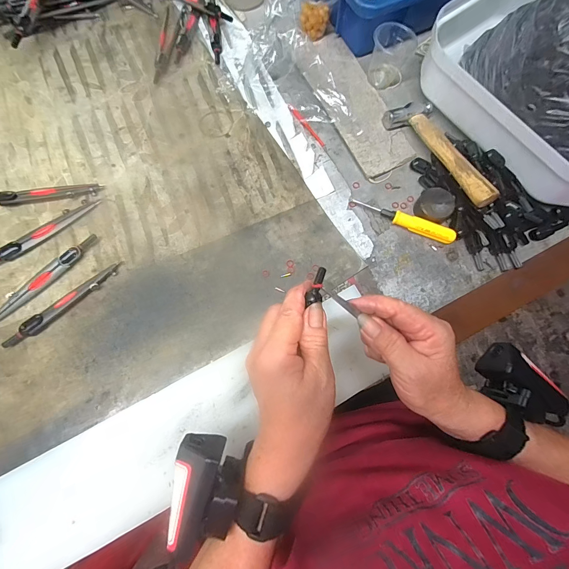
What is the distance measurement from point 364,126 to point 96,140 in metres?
0.32

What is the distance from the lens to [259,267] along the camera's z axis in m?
0.35

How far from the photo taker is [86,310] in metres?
0.34

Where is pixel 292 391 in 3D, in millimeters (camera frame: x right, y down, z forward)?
(5, 70, 211)

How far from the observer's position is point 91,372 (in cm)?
31.9

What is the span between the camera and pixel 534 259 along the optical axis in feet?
1.18

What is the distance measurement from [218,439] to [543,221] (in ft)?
1.31

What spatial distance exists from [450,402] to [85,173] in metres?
0.44

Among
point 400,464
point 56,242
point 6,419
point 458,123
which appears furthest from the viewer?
point 458,123

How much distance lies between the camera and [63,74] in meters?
0.41

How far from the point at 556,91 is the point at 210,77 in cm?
37.3

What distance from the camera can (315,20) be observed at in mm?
410

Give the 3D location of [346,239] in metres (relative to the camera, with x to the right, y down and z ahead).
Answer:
(0.069, -0.050, 0.360)

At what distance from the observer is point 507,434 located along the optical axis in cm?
25.0

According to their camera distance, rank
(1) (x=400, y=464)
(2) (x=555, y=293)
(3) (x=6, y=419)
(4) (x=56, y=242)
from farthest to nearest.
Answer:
(2) (x=555, y=293) > (4) (x=56, y=242) > (3) (x=6, y=419) > (1) (x=400, y=464)

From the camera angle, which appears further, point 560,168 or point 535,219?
point 535,219

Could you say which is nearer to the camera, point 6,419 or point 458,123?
point 6,419

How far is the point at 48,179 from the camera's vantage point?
0.37m

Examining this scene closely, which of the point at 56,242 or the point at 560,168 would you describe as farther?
the point at 56,242

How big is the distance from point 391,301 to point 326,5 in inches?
15.67

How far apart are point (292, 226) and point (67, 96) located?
1.071 ft

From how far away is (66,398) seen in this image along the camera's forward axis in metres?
0.31

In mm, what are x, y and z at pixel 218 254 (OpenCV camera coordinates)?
(-72, -33, 356)
